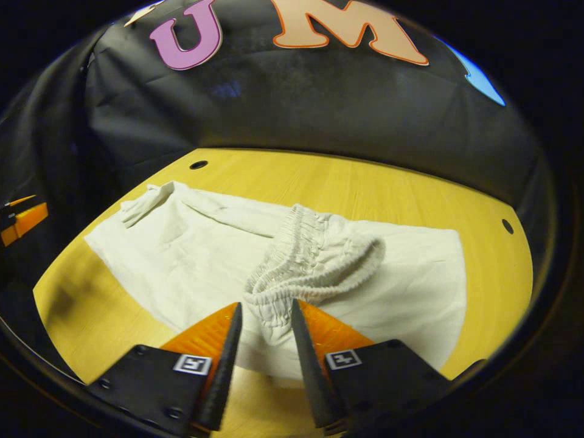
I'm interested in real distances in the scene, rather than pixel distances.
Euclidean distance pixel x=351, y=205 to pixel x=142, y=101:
73.5 centimetres.
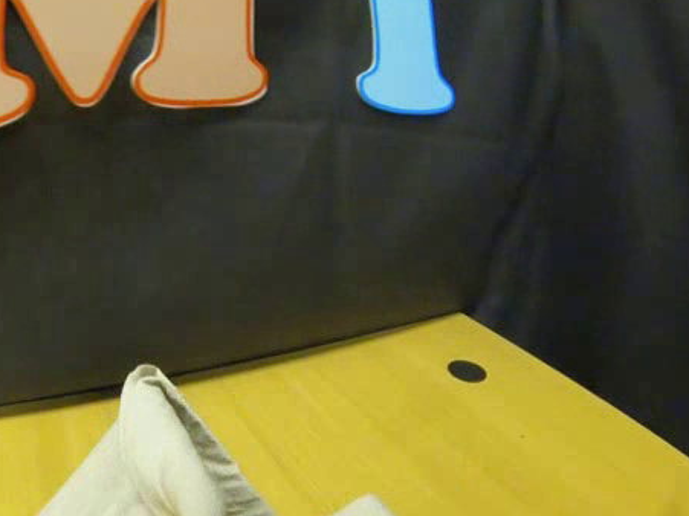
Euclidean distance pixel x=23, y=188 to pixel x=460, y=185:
52.4 centimetres.
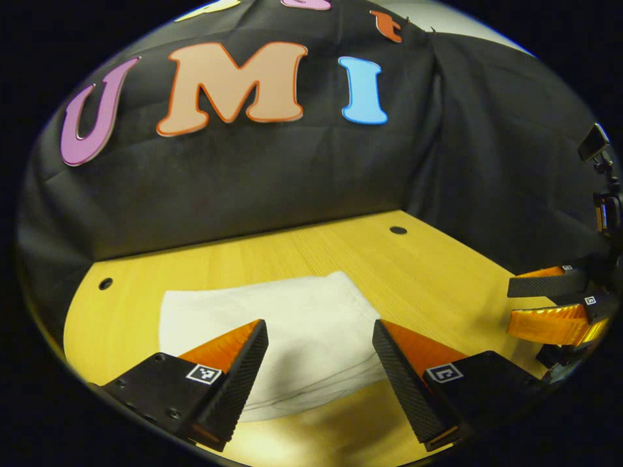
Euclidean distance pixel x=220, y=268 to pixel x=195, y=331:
19.7 centimetres.
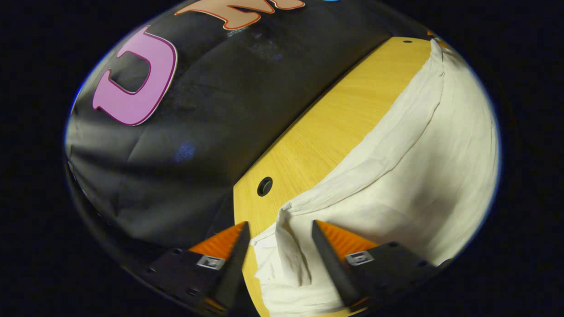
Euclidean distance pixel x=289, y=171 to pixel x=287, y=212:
10.8 centimetres.
